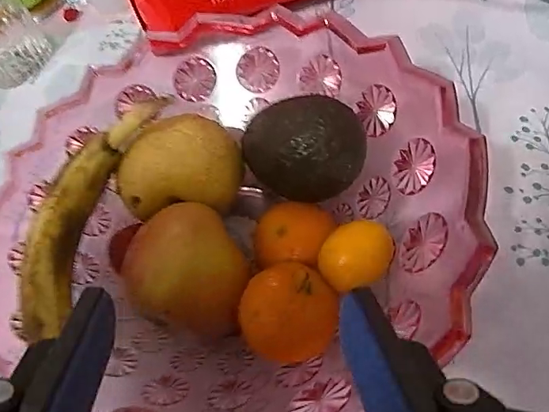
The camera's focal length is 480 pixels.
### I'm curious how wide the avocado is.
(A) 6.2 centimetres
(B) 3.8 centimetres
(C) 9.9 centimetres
A

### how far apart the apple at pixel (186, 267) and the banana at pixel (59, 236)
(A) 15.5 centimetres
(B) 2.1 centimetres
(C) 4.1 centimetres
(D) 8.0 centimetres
D

